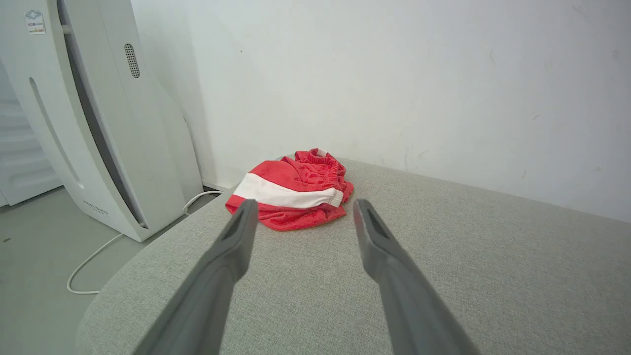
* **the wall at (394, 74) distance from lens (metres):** 0.573
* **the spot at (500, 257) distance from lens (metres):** 0.277
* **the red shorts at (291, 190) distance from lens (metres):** 0.337
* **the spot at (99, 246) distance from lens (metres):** 0.835
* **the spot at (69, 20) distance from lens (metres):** 0.497
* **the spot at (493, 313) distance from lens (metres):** 0.221
